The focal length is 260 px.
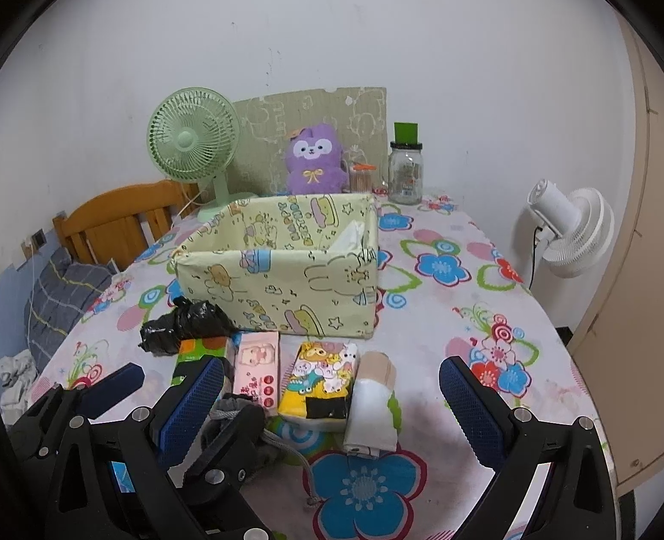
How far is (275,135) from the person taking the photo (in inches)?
25.08

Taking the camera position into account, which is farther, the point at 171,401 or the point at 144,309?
the point at 144,309

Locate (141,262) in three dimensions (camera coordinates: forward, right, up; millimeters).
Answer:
(447, -400, 21)

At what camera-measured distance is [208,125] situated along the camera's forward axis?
0.427 m

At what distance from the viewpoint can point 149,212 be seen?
2.410 feet

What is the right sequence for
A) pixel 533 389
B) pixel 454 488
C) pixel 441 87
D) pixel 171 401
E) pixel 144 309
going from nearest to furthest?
pixel 171 401 → pixel 454 488 → pixel 533 389 → pixel 144 309 → pixel 441 87

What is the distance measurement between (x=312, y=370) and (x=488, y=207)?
75.2 cm

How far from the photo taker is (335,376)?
0.631 ft

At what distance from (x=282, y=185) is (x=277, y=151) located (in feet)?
0.323

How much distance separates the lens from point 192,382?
0.273ft

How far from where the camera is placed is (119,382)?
115mm

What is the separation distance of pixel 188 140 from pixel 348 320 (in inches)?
18.71

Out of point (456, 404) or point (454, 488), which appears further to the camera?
point (454, 488)

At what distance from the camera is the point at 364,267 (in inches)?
8.05

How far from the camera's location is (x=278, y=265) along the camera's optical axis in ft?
0.694

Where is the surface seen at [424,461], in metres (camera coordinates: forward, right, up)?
(0.144, 0.068, -0.137)

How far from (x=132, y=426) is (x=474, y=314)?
0.311 m

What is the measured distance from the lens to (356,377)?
194 mm

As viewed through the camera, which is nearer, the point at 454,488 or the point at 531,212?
the point at 454,488

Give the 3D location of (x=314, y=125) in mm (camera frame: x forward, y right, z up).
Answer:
(619, -45, 379)

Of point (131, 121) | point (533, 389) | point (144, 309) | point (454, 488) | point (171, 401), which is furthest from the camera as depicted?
point (131, 121)

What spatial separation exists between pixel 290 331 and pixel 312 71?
2.094 ft

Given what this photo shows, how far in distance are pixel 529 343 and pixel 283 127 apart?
2.305 ft
